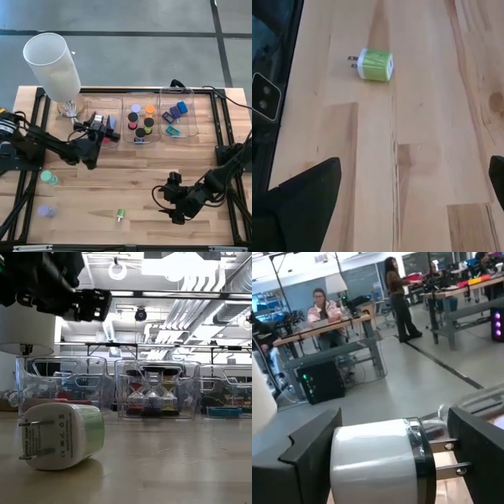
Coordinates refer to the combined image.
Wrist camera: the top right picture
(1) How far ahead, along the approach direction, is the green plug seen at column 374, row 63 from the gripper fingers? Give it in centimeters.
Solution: 16.5 cm
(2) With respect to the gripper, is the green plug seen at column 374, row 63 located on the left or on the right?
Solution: left
